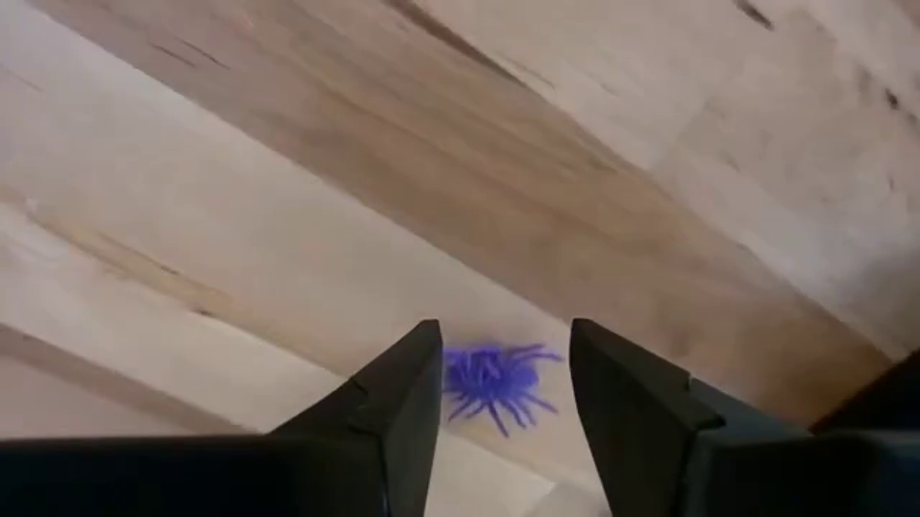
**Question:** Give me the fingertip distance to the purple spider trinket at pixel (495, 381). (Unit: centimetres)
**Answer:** 3 cm

